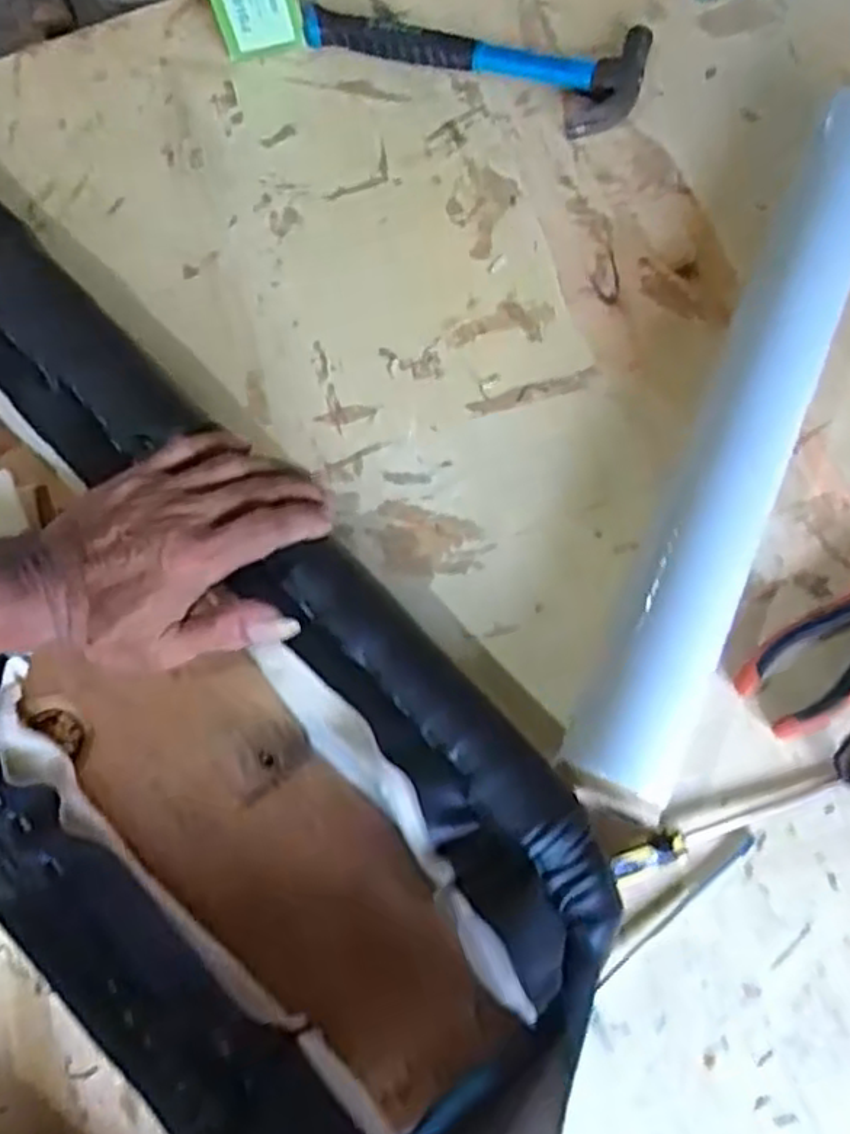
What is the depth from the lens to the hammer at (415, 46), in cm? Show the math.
Opposite edges: (304, 39), (647, 64)
Actual size parallel to the image plane: about 26.9 cm
Size in the image = sqrt((647 - 304)^2 + (64 - 39)^2) = 344 px
Focal length: about 840 px
Depth = focal length * actual size / size in the image = 840 * 26.9 / 344 = 65.7 cm
